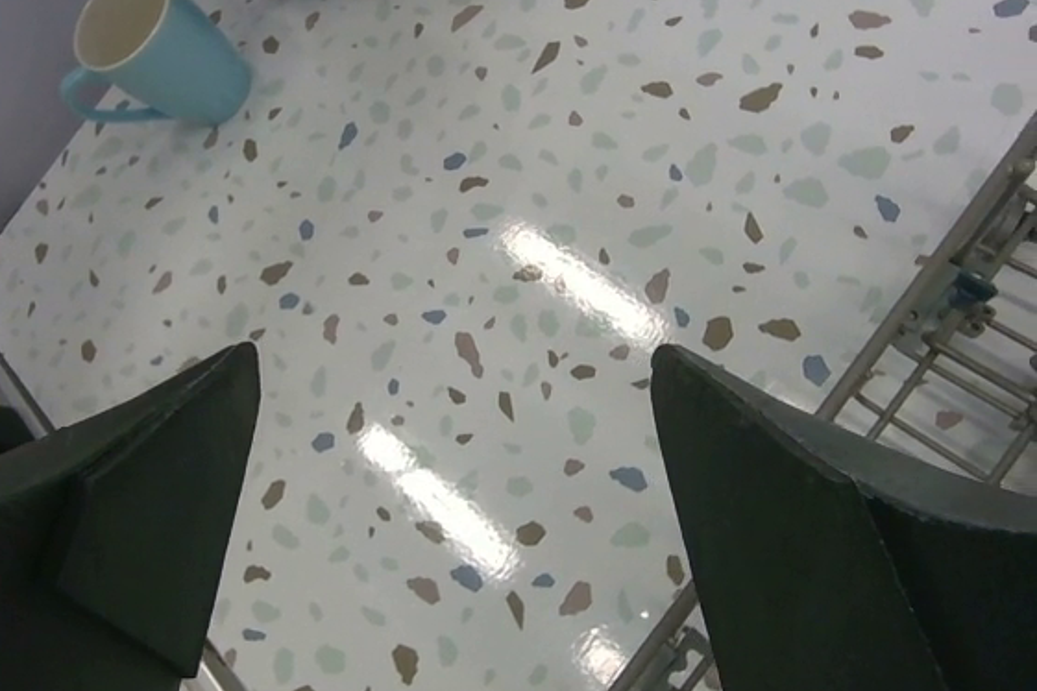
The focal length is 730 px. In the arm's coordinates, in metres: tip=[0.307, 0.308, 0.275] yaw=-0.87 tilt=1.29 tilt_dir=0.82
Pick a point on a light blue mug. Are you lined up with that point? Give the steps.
Light blue mug: at (196, 87)
Going straight down, the gripper lands at: (647, 488)
Gap right in the image ≈ -0.284 m
Gap up in the image ≈ 0.281 m
Image right, in the arm's axes = (cos(yaw), sin(yaw)) = (cos(-0.87), sin(-0.87)) = (0.645, -0.764)
Image up, in the arm's axes = (-sin(yaw), cos(yaw)) = (0.764, 0.645)
Move = gap right * image right + gap up * image up = -0.284 * (0.645, -0.764) + 0.281 * (0.764, 0.645) = (0.032, 0.398) m
New position = tip + move = (0.307, 0.308) + (0.032, 0.398) = (0.339, 0.706) m
Distance to move = sqrt(0.032^2 + 0.398^2) = 0.399 m
Lined up (within 0.02 m)? 0.399 >= 0.02, so no
